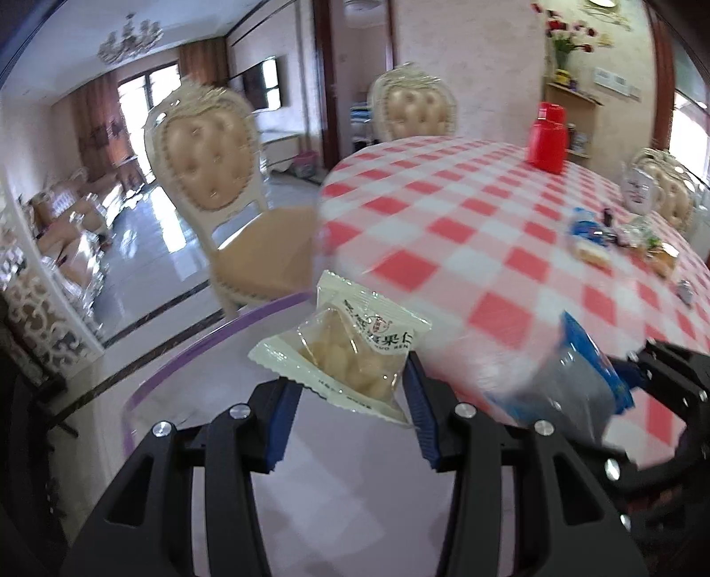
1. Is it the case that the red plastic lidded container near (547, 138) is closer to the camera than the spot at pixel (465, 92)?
Yep.
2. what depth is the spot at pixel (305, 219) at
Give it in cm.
97.0
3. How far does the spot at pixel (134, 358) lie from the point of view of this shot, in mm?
1073
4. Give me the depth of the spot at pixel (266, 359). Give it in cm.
9.4
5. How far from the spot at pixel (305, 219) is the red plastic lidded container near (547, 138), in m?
0.883
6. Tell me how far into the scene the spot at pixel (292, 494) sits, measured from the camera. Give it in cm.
20.6
